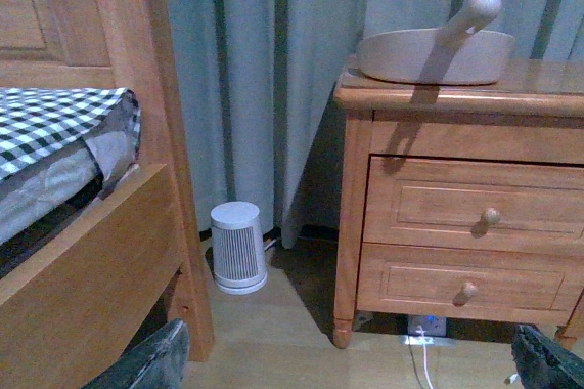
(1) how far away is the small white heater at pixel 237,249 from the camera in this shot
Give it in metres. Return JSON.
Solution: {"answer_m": 0.893}
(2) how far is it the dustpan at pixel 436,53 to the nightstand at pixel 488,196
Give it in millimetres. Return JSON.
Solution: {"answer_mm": 223}
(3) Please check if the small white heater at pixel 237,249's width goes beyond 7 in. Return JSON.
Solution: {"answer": false}
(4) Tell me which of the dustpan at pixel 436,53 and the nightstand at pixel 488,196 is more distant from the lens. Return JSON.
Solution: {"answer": "nightstand"}
